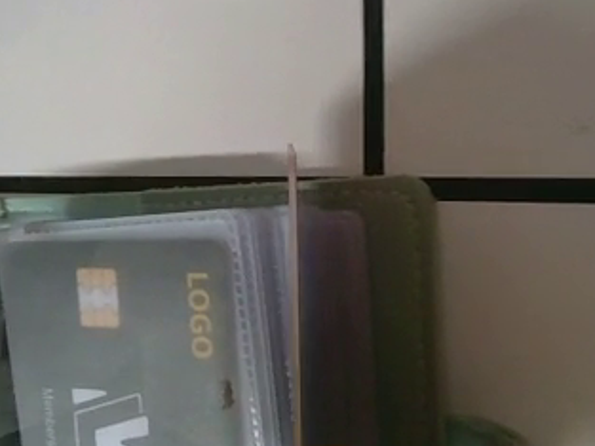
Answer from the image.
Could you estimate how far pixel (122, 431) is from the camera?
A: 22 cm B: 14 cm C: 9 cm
B: 14 cm
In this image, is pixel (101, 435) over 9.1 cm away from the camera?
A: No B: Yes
B: Yes
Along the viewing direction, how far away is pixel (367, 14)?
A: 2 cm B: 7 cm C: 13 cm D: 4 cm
C: 13 cm
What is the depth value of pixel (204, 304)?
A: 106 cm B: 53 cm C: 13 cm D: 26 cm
C: 13 cm
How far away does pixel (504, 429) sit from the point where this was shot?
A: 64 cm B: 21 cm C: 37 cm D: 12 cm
D: 12 cm
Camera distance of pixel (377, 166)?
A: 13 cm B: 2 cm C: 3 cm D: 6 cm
A: 13 cm
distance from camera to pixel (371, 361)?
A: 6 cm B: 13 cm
B: 13 cm
